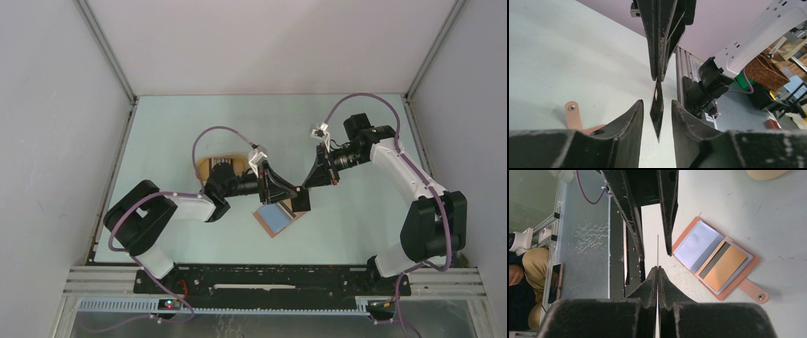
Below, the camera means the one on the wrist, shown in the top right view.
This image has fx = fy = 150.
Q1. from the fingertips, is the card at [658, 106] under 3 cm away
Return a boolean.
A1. True

